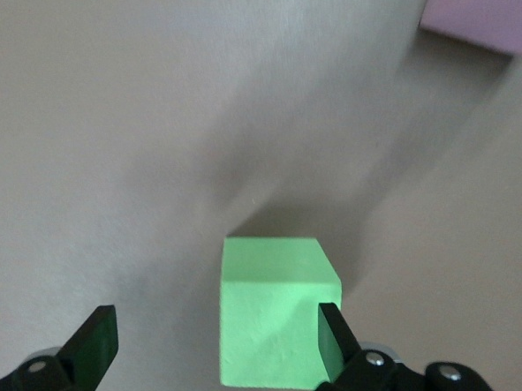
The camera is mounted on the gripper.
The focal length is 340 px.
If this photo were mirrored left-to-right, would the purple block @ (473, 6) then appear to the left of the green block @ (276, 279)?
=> yes
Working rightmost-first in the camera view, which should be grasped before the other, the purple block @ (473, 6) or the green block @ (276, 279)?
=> the purple block
